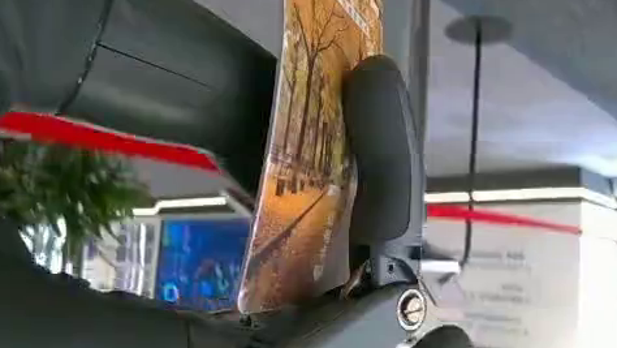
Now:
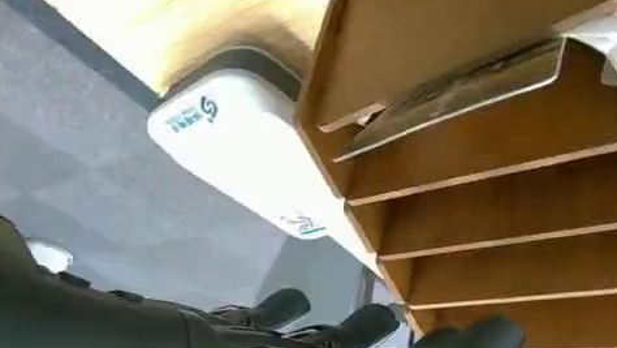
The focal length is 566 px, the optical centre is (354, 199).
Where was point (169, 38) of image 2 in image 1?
out of view
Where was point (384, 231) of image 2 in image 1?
out of view
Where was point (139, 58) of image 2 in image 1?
out of view
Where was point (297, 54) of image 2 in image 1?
out of view
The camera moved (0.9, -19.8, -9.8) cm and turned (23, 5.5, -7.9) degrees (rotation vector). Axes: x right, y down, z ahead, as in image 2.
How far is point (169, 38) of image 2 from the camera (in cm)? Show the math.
Same point in image 1: out of view, so can't triangulate
Depth by eye ≈ 26.1 cm
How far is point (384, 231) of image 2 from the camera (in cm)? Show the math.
Same point in image 1: out of view, so can't triangulate
Depth by eye ≈ 20.8 cm
